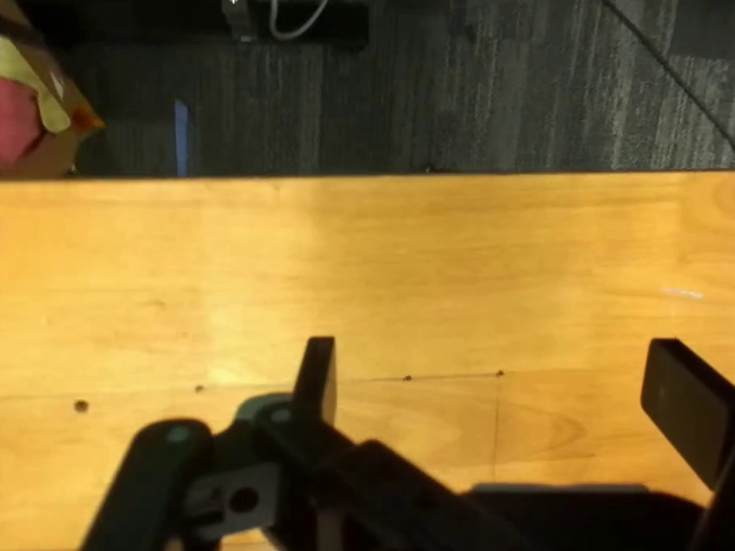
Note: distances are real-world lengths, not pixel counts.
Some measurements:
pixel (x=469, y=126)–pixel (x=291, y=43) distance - 15.8 inches
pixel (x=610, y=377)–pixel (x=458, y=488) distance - 5.5 inches
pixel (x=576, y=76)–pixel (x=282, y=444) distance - 50.4 inches
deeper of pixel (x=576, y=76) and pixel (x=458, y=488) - pixel (x=576, y=76)
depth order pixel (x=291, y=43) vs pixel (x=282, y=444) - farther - pixel (x=291, y=43)
